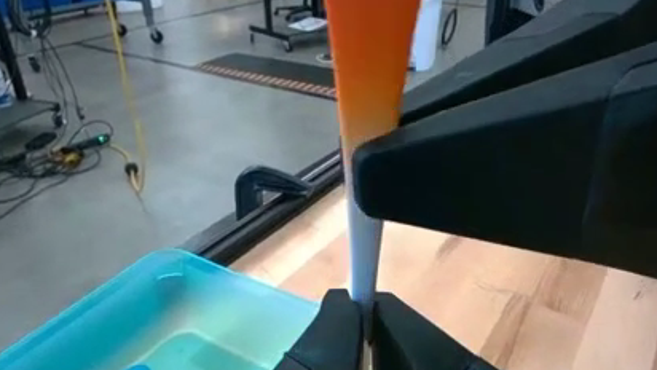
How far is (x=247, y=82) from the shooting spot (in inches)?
147.90

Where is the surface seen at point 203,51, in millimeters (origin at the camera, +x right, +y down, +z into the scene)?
(-1065, -1121, 4451)

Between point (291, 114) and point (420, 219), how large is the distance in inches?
124.22

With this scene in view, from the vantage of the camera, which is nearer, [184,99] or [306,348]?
[306,348]

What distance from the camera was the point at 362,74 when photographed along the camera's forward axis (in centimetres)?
7.9

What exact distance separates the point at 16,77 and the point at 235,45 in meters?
1.95

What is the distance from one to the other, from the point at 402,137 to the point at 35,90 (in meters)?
3.91

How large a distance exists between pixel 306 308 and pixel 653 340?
24.7 cm

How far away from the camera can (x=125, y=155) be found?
269.0 centimetres

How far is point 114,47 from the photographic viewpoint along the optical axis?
178.48 inches

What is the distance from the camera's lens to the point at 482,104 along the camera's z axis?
0.08 m

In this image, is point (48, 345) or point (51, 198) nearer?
point (48, 345)

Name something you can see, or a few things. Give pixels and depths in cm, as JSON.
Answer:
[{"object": "orange-red handle", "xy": [370, 27], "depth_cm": 7.3}, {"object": "silver shaft", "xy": [362, 276], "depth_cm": 9.7}]

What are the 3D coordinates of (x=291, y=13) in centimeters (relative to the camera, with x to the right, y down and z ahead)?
(-35.7, -160.1, 497.6)

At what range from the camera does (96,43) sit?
15.225 feet

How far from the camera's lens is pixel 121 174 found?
251.8 cm

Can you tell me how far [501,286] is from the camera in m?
0.41

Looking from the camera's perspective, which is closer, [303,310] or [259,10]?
[303,310]
